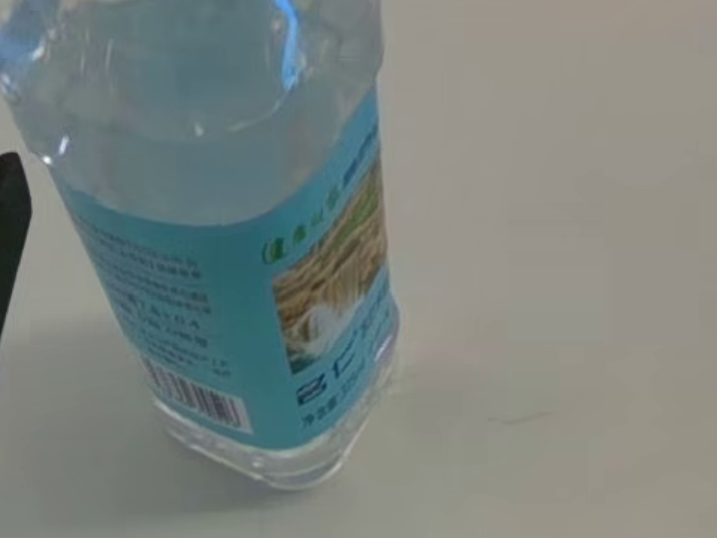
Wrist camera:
[INFO] depth to point (x=643, y=477): 240 mm.
[INFO] point (x=277, y=32) to point (x=511, y=269) straight line: 149 mm.
[INFO] point-to-point distance point (x=643, y=477)–point (x=191, y=195): 144 mm.
[INFO] camera-nearest of point (x=229, y=504) and point (x=511, y=269): Point (x=229, y=504).
